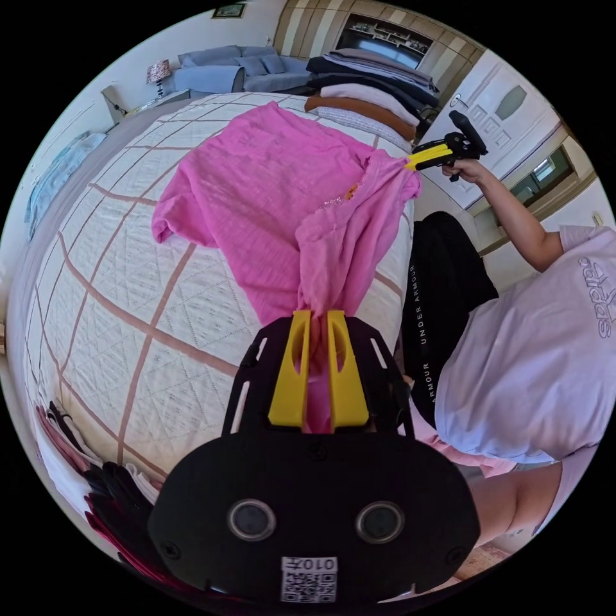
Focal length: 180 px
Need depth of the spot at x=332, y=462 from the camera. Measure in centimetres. 4.3 cm, roughly.
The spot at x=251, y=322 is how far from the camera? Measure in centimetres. Depth: 20.2 cm.
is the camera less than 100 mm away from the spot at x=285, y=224 no
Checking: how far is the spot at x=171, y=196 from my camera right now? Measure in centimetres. It's 18.8 cm away.
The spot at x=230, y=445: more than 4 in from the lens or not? no
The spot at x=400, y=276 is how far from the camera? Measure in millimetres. Depth: 280 mm.
